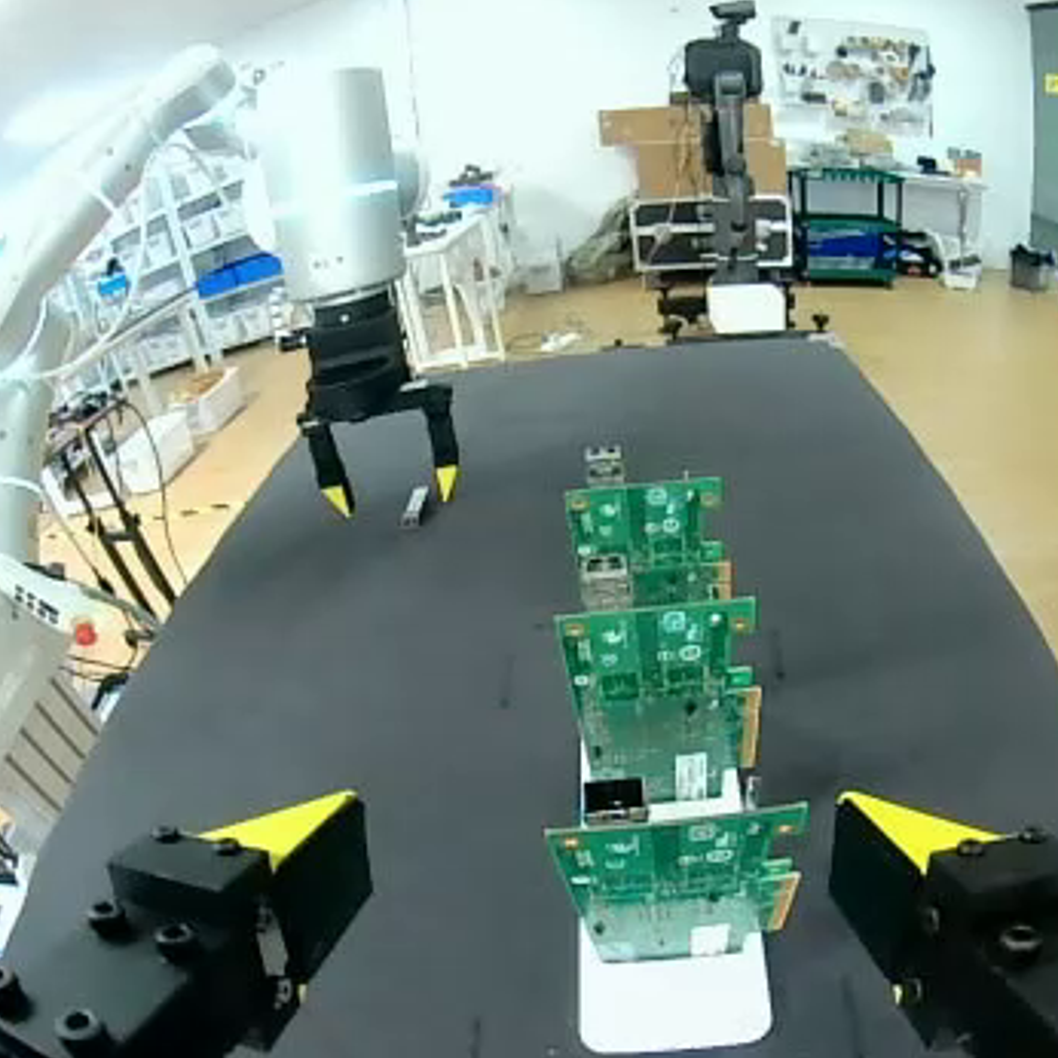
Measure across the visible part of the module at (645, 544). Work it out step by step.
Real size ≈ 5.9 cm
Endpoints: (573, 551), (710, 538)
Apparent size = sqrt((710 - 573)^2 + (551 - 538)^2) = 138 px
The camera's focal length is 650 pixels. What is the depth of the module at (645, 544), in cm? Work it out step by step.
Distance = focal length * real size / apparent size = 650 * 5.9 / 138 = 27.8 cm
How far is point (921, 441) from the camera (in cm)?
200.2
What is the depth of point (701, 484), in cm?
26.1
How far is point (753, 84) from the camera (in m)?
1.812
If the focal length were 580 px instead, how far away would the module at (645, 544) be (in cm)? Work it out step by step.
Distance = focal length * real size / apparent size = 580 * 5.9 / 138 = 24.8 cm
